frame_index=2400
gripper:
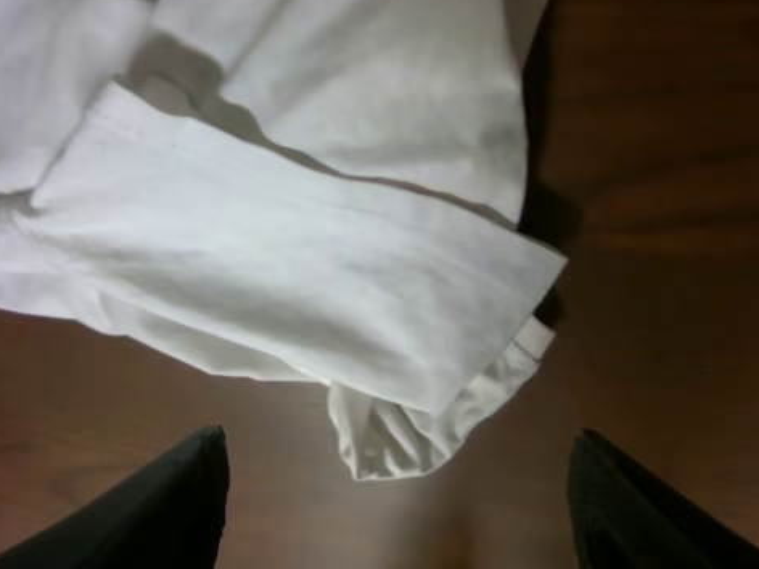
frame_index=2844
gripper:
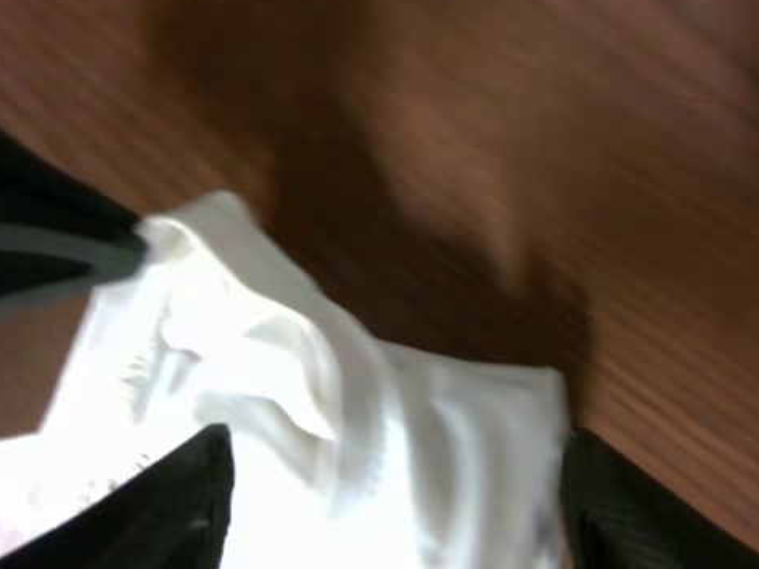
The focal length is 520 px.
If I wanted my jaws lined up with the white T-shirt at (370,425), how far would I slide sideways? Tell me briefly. For the white T-shirt at (370,425): 0.8 cm left.
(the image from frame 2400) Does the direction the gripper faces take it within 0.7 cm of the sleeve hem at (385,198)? No.
